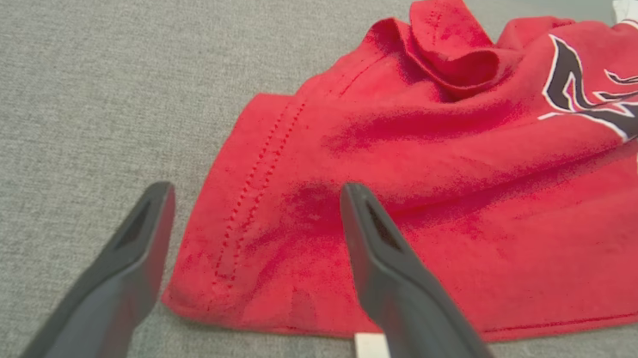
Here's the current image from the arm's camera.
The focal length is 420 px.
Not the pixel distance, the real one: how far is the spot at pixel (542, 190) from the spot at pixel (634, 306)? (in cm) 5.5 centimetres
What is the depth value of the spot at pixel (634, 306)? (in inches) 7.0 inches
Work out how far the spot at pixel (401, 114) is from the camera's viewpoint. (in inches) 7.0 inches
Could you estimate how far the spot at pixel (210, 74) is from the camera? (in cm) 19.9 centimetres
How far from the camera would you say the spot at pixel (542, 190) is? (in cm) 20.2 centimetres
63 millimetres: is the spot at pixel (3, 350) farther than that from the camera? Yes
